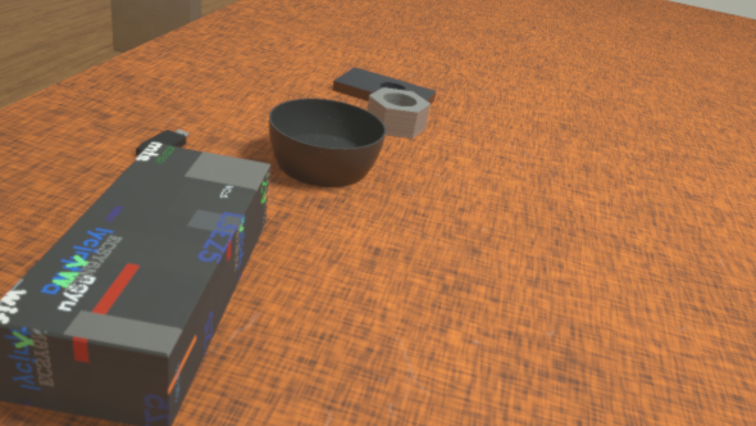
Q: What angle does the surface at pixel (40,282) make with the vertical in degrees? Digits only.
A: 90
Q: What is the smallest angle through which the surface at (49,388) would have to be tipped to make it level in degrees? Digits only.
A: 90
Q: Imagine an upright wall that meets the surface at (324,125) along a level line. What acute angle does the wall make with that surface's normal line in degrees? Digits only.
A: 74
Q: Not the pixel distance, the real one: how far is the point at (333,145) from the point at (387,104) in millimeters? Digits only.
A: 60
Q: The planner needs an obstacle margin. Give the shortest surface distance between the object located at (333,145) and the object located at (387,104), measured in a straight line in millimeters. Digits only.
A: 33
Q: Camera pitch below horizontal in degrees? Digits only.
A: 31
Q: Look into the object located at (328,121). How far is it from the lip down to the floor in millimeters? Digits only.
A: 22
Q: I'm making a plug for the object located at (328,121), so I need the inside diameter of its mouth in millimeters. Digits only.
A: 68
